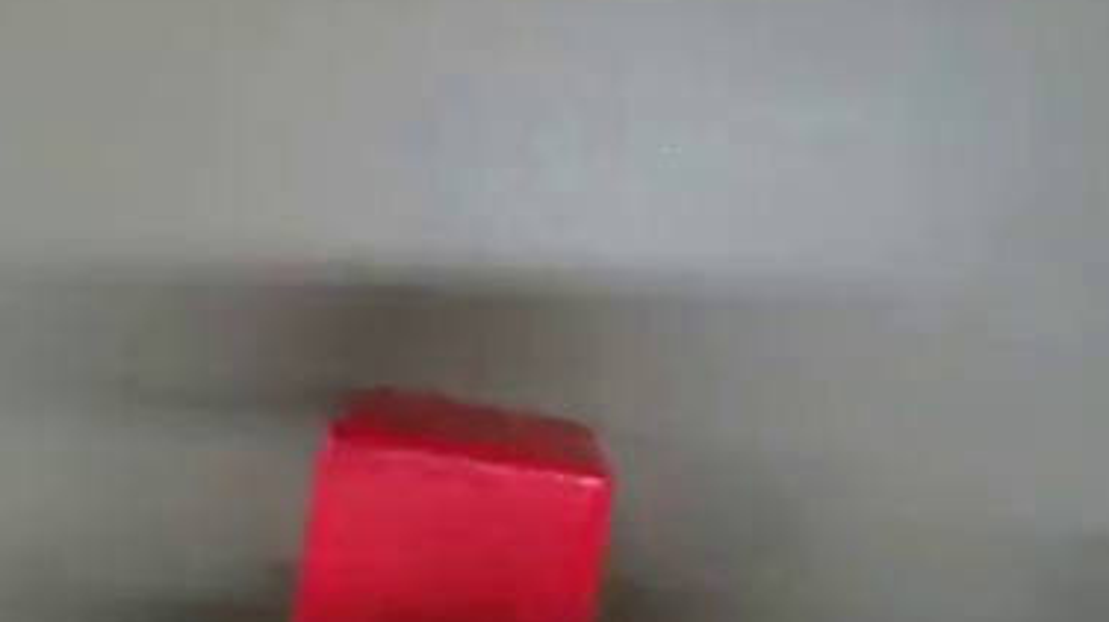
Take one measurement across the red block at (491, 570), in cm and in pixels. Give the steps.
Actual size ≈ 4.9 cm
Endpoints: (308, 539), (596, 588)
Size in pixels = √((596 − 308)² + (588 − 539)²) = 292 px
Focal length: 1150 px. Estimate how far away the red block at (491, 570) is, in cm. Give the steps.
Depth = focal length × actual size ÷ size in pixels = 1150 × 4.9 ÷ 292 = 19.3 cm
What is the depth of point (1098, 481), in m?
0.24
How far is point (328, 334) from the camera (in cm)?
23.2
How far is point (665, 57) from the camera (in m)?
0.23
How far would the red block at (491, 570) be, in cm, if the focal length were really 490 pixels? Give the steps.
Depth = focal length × actual size ÷ size in pixels = 490 × 4.9 ÷ 292 = 8.2 cm
